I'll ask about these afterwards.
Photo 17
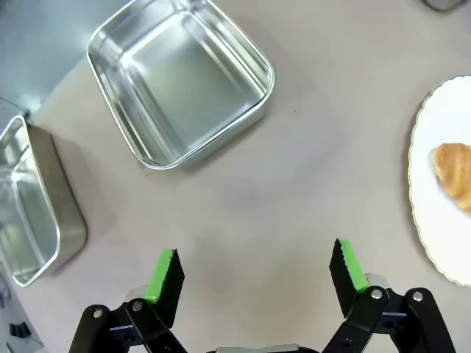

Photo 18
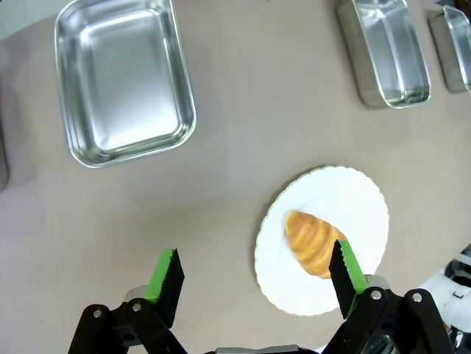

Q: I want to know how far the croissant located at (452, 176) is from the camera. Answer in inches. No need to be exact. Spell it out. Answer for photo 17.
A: seven inches
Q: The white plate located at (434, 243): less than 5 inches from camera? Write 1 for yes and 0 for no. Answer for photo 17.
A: 0
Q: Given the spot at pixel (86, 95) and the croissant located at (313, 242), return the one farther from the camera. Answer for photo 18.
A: the croissant located at (313, 242)
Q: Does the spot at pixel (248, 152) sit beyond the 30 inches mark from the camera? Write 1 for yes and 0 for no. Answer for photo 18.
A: 0
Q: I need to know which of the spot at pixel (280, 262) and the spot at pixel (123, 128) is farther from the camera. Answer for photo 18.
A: the spot at pixel (280, 262)
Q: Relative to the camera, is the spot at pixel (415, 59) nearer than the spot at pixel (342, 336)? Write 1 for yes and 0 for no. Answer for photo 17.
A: 0
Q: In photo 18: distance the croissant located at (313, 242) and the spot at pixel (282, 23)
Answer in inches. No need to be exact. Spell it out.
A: eleven inches
